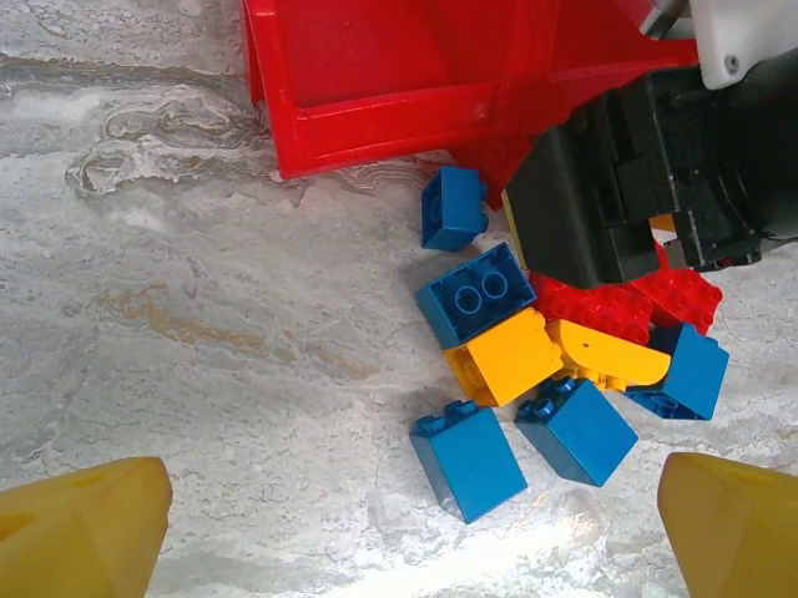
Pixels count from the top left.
**Tell me whether the orange-yellow brick located at column 511, row 358 is left or right of the blue brick located at column 688, row 393 in the image.**
left

**To get the blue brick located at column 688, row 393 over to the blue lego located at column 461, row 447, would it have to go right or left in the image?**
left

**i'm wondering: would 2.3 inches forward take the fingertips past the blue lego located at column 461, row 447? (Y/N)**
N

